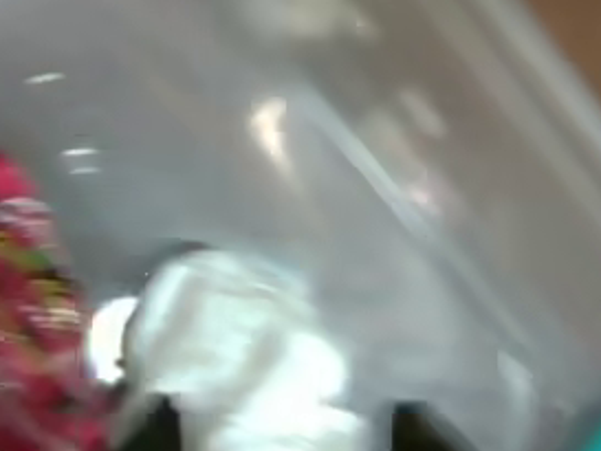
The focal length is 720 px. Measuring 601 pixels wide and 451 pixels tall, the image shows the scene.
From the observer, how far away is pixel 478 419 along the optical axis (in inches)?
11.42

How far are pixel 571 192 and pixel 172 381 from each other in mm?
127

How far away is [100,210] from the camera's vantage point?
24.1cm

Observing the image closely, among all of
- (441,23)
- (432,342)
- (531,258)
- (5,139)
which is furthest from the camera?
(432,342)

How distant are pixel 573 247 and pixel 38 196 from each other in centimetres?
17.5

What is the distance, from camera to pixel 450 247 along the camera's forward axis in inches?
11.28

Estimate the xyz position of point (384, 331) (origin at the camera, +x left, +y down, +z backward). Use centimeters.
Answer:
(-3.2, 4.0, -27.8)

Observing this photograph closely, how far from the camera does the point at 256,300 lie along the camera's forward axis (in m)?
0.214

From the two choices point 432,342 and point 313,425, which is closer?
point 313,425

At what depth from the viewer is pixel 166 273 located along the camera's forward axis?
22.4 centimetres

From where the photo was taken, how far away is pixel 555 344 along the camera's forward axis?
11.48 inches

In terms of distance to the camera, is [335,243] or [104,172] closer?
[104,172]

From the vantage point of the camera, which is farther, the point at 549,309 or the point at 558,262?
the point at 549,309

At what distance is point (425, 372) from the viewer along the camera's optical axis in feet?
0.929

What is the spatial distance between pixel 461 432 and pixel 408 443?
0.214 m

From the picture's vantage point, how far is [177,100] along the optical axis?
253 millimetres

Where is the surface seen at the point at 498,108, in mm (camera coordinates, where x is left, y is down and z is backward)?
(-57, -34, -207)

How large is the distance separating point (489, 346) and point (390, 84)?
4.75 inches

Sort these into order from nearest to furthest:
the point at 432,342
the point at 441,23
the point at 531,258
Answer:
the point at 441,23 → the point at 531,258 → the point at 432,342

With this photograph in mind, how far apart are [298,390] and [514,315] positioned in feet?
0.425

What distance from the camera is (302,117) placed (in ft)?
0.889

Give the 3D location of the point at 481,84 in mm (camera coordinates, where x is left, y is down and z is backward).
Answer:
(-52, -41, -204)

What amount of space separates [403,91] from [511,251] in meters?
0.075
